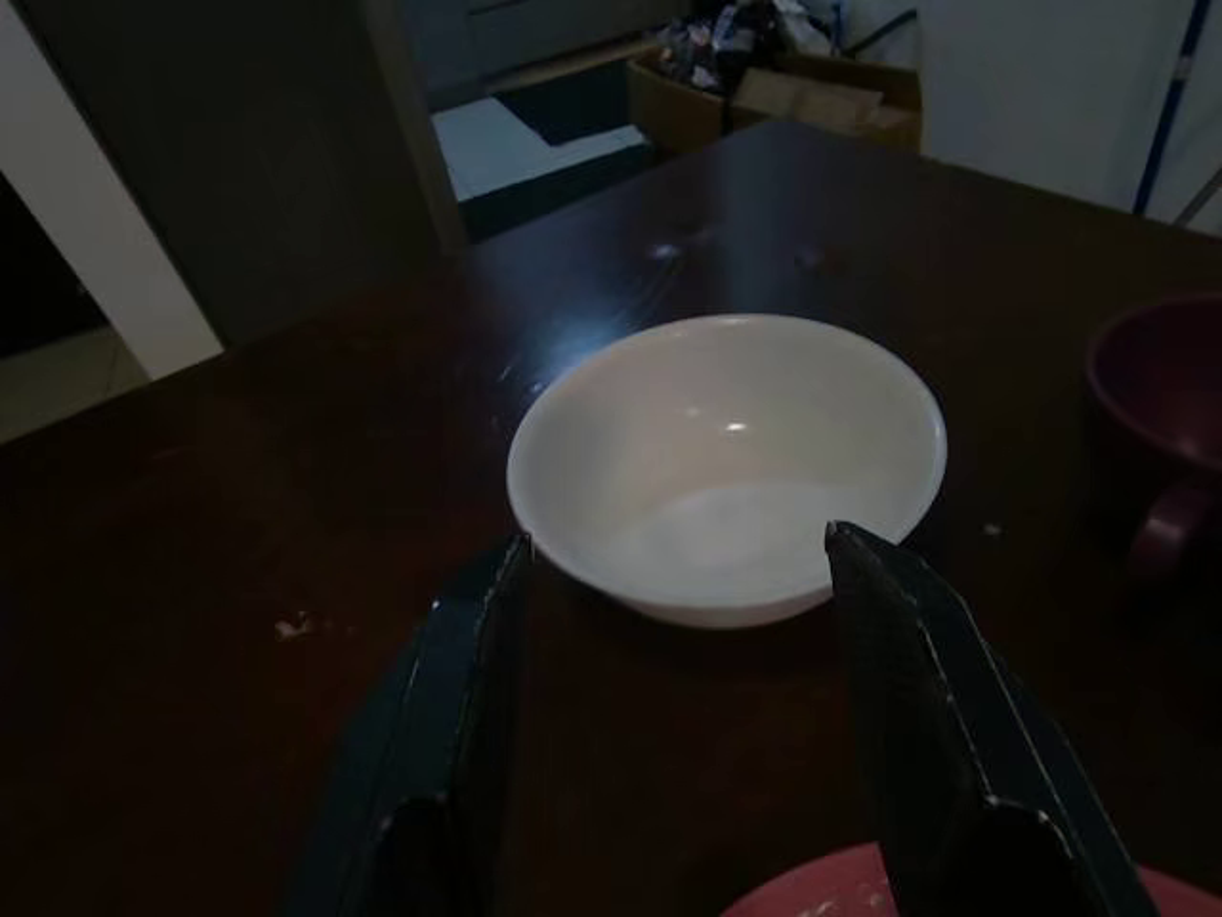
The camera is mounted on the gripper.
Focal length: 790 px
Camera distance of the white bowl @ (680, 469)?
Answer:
Approx. 328 millimeters.
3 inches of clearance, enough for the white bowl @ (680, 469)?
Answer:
No.
